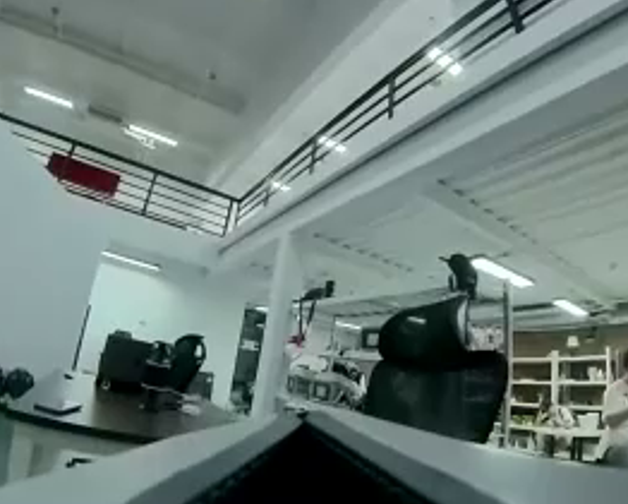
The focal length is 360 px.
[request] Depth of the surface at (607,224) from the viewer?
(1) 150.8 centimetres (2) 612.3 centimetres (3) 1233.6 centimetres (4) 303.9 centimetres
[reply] (4) 303.9 centimetres
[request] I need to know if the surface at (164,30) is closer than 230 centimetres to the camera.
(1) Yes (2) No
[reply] (2) No
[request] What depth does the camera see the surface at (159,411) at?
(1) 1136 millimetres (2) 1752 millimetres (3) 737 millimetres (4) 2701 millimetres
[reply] (1) 1136 millimetres
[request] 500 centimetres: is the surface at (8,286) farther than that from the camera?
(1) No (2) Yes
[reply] (1) No
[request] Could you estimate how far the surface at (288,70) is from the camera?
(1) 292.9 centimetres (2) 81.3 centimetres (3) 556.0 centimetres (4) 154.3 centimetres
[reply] (3) 556.0 centimetres
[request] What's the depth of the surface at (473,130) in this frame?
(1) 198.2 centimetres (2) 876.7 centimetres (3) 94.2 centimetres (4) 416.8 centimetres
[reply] (1) 198.2 centimetres
